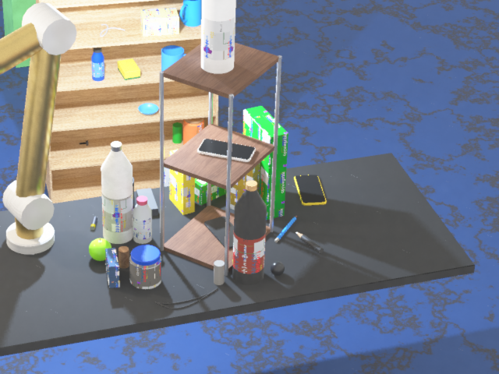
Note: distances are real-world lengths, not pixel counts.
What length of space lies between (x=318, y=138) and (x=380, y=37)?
956 millimetres

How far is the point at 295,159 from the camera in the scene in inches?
227.86

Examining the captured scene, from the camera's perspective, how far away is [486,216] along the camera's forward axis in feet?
18.03

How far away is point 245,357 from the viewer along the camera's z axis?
15.656 feet

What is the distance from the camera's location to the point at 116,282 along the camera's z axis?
4.01 metres

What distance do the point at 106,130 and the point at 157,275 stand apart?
1625 mm

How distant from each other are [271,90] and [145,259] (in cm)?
237.6

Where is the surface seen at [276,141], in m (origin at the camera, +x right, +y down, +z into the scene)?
(0.076, -0.128, 4.090)

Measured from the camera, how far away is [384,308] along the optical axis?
197.15 inches

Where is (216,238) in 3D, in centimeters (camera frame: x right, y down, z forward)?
(-9.6, 15.0, 420.5)

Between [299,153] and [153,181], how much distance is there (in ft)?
2.03

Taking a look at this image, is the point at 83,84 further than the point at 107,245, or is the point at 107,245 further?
the point at 83,84

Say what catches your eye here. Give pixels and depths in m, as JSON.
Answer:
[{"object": "ball", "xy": [277, 268], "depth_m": 4.064}, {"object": "cylinder", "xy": [123, 257], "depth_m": 4.073}]

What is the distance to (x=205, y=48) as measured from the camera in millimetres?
3831

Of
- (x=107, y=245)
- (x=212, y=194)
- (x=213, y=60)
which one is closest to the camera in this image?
(x=213, y=60)

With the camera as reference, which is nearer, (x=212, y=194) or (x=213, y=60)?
(x=213, y=60)

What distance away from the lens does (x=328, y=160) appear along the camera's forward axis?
5.79m

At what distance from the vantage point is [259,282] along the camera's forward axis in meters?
4.06
